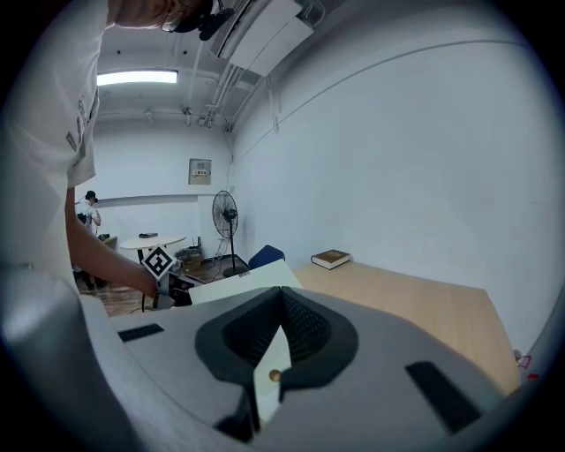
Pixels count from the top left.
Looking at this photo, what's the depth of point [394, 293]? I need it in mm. 428 millimeters
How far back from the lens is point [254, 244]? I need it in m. 2.083 meters
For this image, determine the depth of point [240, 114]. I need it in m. 2.130 meters
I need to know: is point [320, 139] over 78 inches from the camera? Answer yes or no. no
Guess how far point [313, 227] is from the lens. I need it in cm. 110.3 centimeters
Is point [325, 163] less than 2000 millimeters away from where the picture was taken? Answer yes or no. yes
